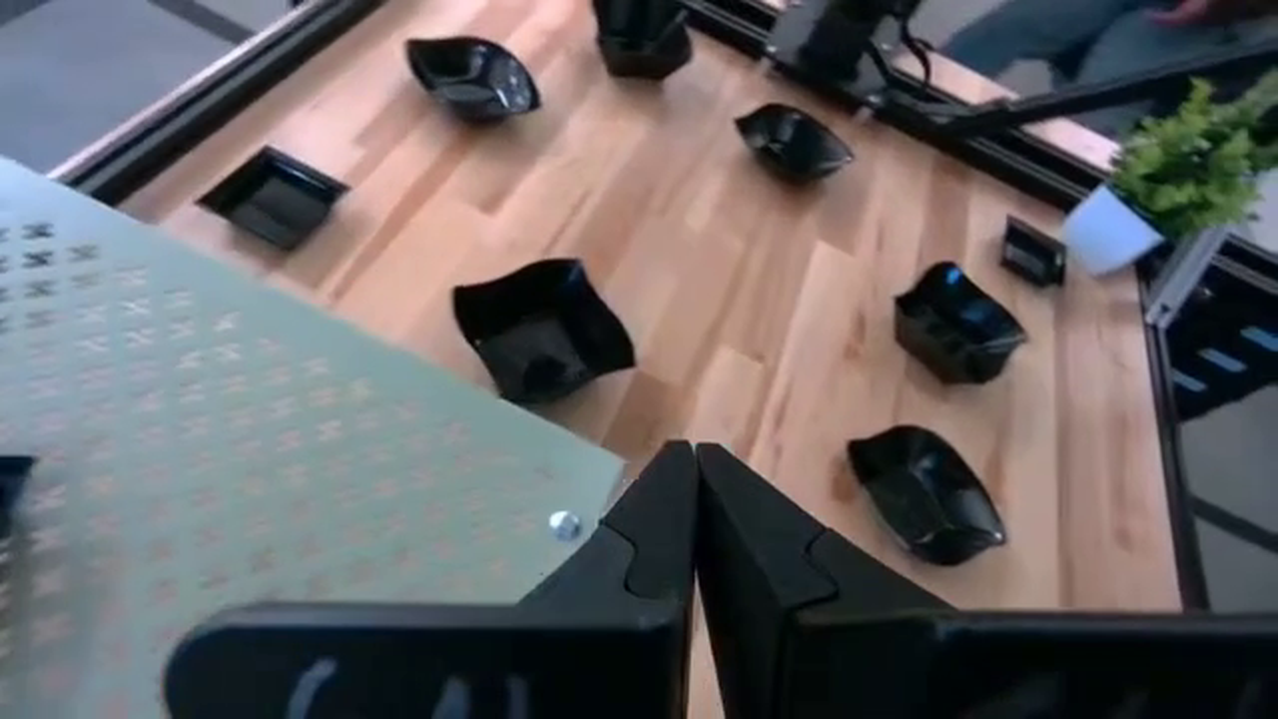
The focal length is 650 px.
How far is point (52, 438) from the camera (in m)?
0.17
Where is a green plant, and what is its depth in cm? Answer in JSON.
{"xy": [1191, 162], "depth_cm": 50.6}
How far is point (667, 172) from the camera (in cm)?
52.1
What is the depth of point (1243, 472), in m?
1.73
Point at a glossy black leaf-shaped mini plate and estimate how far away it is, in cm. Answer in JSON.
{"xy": [544, 330], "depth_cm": 40.8}
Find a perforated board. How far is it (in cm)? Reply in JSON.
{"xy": [276, 466], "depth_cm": 18.4}
